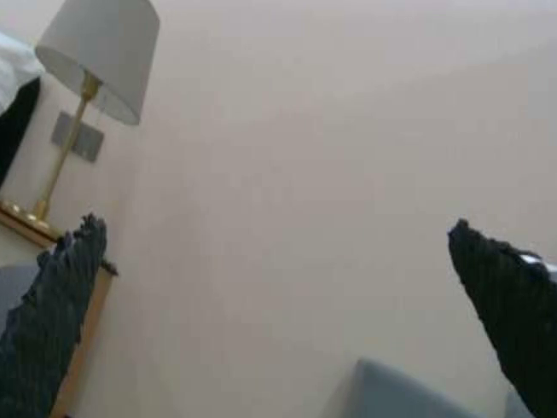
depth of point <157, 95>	1.5 m
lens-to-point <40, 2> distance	1.5 m
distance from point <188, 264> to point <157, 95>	0.5 m
